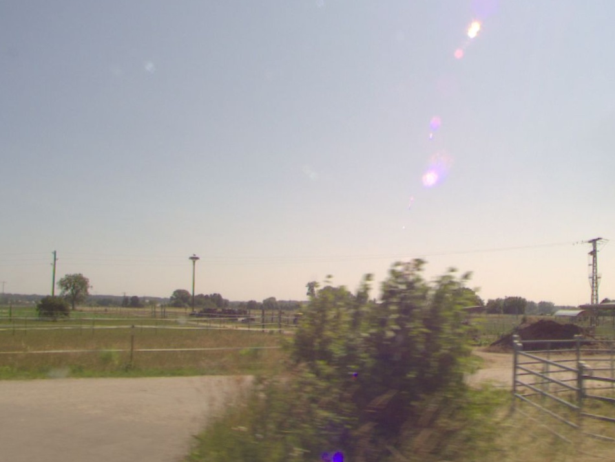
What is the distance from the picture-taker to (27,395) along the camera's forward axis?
11079 mm

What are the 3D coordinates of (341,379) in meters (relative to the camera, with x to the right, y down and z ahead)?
(0.33, 1.34, 5.87)

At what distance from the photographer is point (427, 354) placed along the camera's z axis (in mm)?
6065

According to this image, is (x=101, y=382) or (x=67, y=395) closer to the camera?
(x=67, y=395)

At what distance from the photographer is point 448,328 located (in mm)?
5756

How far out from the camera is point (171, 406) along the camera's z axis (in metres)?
10.4

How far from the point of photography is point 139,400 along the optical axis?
1101cm

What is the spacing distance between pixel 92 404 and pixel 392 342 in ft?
20.5

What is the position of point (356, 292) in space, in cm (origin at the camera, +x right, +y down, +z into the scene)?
(47, 55, 586)

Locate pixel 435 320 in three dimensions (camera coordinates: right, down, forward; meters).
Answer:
(1.25, 0.83, 6.02)

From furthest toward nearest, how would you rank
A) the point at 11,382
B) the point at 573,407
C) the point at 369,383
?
the point at 573,407, the point at 11,382, the point at 369,383

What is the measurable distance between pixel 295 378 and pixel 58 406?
4975 mm

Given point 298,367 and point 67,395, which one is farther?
point 67,395

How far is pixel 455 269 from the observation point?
5979 mm

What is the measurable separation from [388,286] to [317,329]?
267 cm

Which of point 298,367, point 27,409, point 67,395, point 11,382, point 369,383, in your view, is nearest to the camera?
point 369,383

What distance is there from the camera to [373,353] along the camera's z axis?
582 centimetres

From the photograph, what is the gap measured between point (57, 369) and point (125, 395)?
6.96 m

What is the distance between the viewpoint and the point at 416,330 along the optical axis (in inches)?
230

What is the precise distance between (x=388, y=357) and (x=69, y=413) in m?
5.60

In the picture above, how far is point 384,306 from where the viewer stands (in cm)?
621

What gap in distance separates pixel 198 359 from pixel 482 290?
780 inches
